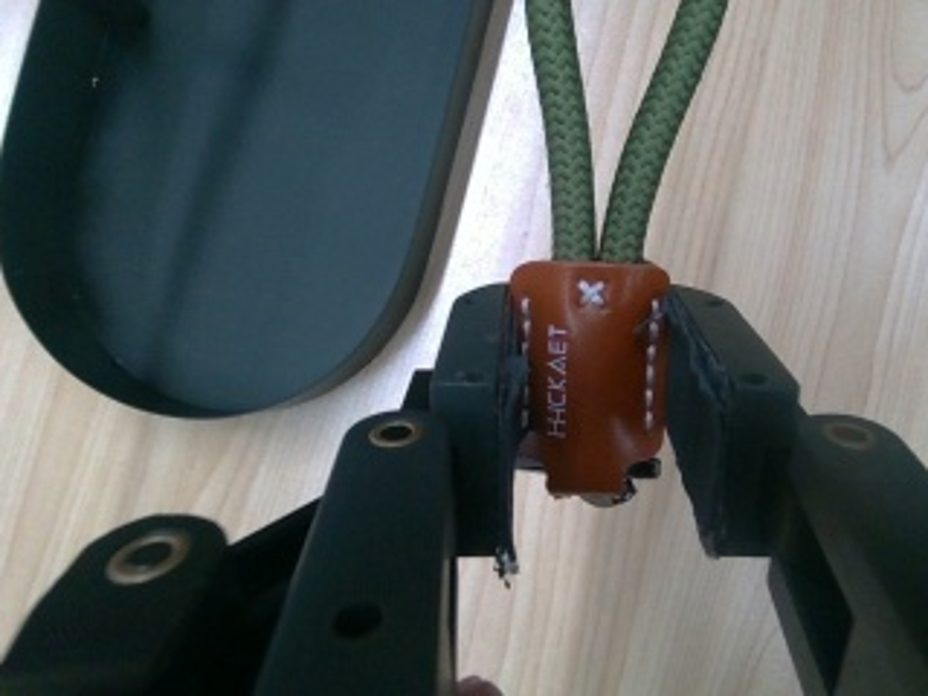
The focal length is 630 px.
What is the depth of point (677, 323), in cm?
9.5
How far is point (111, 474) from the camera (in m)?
0.250
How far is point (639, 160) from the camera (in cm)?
9.8
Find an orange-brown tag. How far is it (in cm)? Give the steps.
Location: (587, 305)
Edge pixels: (590, 265), (590, 494)
Size in pixels = 494 - 265 = 229 px
Real size ~ 3.5 cm
Distance from the camera = focal length * real size / size in pixels = 630 * 3.5 / 229 = 9.6 cm
